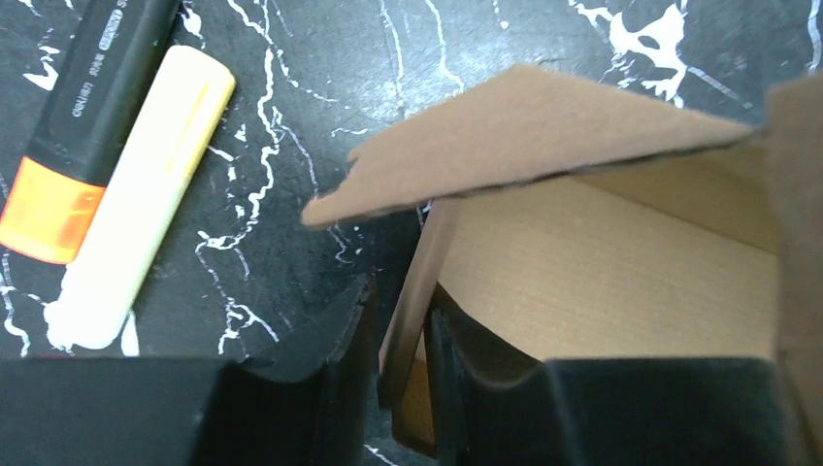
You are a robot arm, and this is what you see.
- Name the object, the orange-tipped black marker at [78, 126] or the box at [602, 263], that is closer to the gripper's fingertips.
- the box
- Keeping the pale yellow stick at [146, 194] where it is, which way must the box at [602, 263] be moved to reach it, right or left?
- left
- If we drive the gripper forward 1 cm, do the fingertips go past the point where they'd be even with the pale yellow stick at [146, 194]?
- no
